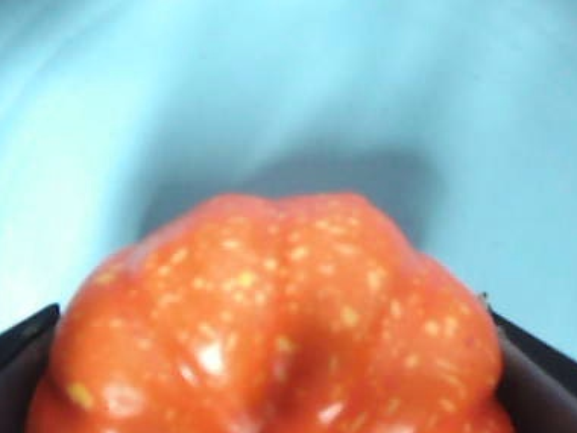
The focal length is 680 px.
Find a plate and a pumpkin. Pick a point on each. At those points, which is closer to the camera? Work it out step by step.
Plate: at (271, 28), depth ≈ 15.2 cm
Pumpkin: at (271, 347), depth ≈ 9.1 cm
Compare the depths: 9.1 < 15.2
Closer: pumpkin
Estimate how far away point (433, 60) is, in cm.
15.1
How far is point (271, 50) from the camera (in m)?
0.153
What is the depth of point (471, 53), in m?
0.150
